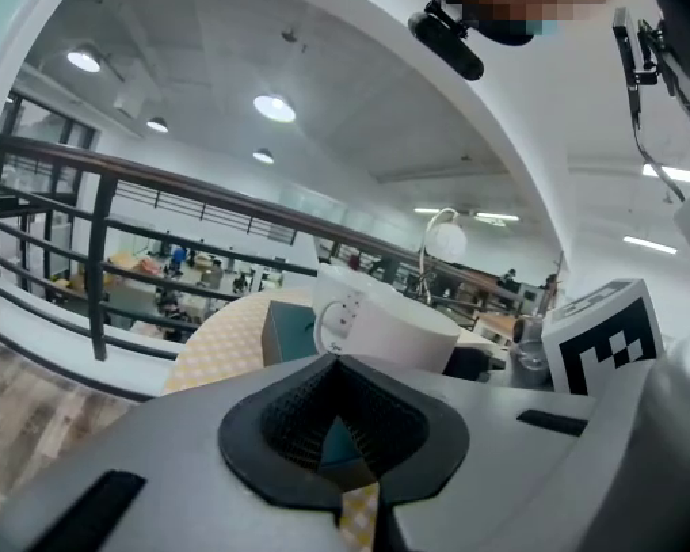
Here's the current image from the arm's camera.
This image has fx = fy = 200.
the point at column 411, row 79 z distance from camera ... 76.1 in
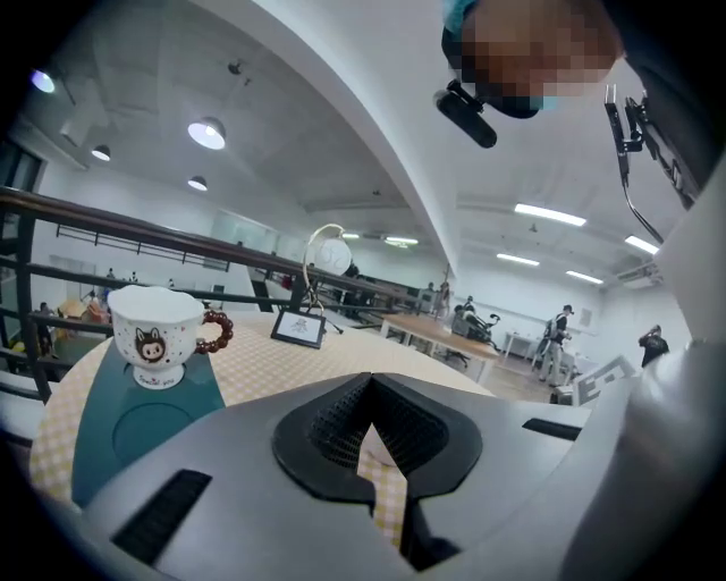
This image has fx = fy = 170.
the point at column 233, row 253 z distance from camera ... 24.0 in
